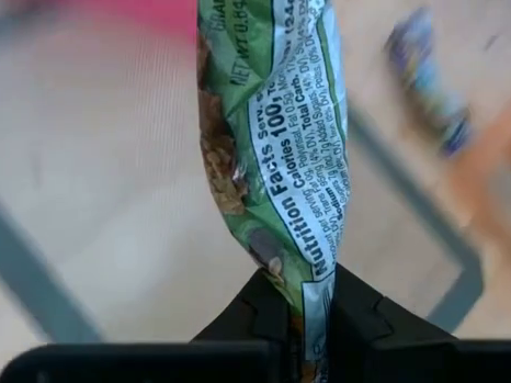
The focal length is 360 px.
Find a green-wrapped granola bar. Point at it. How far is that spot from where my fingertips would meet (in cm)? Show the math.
Where the fingertips would meet: pixel (293, 263), depth ~ 11.0 cm
Green-wrapped granola bar: pixel (274, 143), depth ~ 7.1 cm
Ahead = object depth - fingertip depth = 7.1 - 11.0 = -3.9 cm
Right of the fingertips ~ -0.7 cm
Down from the fingertips ~ -3.1 cm
Distance = sqrt(ahead**2 + right**2 + down**2) = sqrt((-3.9)**2 + (-0.7)**2 + (-3.1)**2) = 5.0 cm
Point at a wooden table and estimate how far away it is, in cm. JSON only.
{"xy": [126, 220], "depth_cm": 24.9}
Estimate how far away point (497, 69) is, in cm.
37.9
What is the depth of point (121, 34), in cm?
28.2
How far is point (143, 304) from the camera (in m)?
0.239
